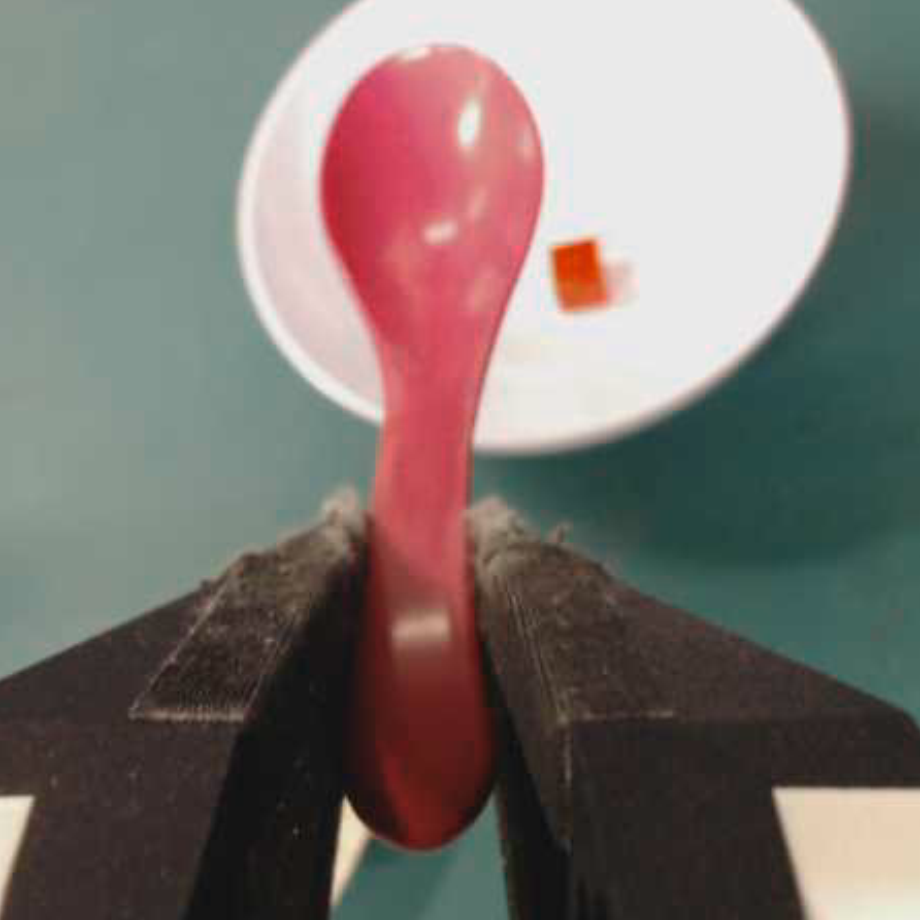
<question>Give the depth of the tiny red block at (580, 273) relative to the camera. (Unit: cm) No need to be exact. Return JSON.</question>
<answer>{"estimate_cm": 38}</answer>
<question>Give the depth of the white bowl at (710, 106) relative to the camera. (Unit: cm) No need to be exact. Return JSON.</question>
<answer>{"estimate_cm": 37}</answer>
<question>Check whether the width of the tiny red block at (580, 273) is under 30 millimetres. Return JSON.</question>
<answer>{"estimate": true}</answer>
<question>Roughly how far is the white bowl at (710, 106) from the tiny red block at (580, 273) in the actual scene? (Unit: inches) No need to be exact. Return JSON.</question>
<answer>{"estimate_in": 2}</answer>
